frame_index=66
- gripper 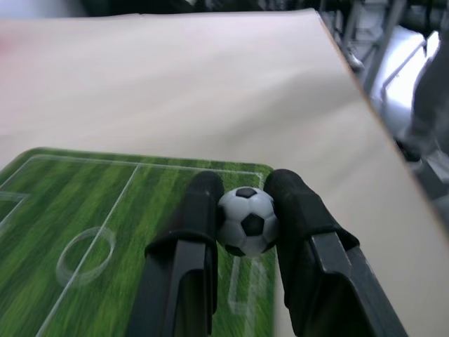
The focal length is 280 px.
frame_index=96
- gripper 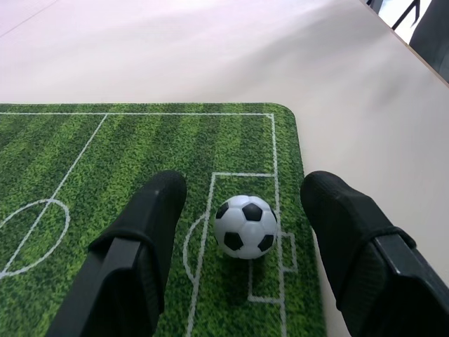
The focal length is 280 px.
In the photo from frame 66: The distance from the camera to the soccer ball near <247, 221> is 7.9 cm.
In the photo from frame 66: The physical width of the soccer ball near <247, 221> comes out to 1.6 cm.
